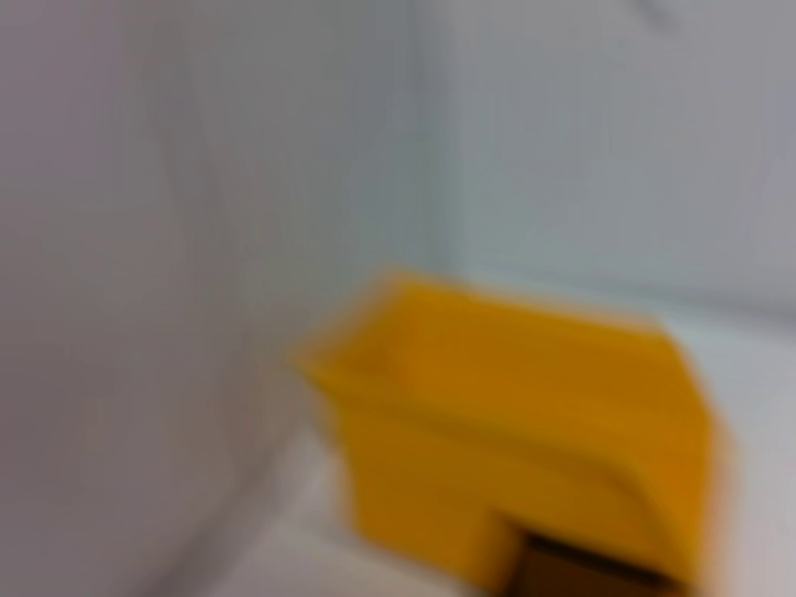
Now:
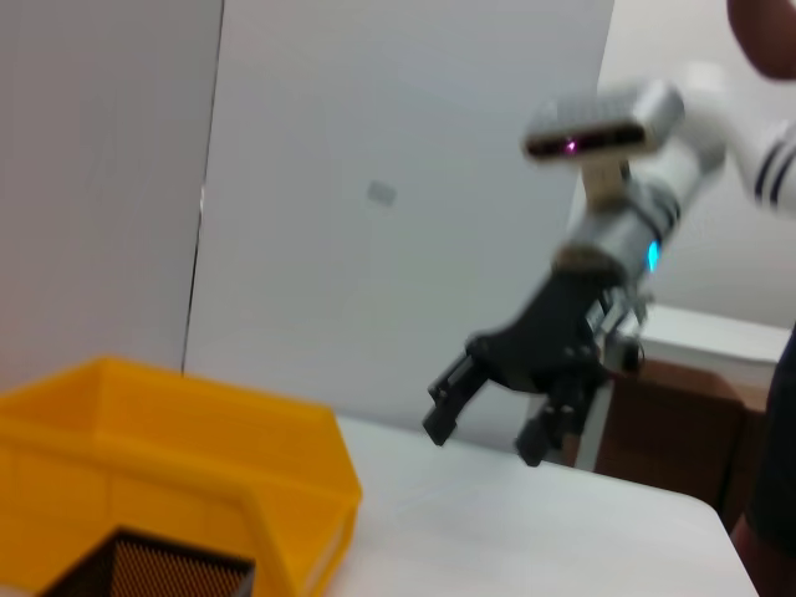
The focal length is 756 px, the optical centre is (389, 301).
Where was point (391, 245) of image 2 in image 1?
[689, 98]
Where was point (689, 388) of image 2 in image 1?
out of view
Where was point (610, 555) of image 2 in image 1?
out of view
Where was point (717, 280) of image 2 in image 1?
out of view
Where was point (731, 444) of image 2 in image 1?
out of view
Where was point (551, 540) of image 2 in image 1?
out of view
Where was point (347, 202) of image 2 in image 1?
[632, 52]
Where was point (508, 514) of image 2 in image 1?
out of view
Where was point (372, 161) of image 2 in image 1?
out of view
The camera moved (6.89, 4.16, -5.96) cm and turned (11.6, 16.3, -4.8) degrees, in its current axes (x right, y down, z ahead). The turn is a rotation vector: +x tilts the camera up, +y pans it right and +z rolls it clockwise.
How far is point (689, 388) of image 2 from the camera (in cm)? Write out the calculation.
Same point in image 1: out of view, so can't triangulate
Estimated depth ≈ 237.6 cm
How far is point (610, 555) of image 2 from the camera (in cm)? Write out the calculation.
Same point in image 1: out of view, so can't triangulate
Estimated depth ≈ 64.1 cm
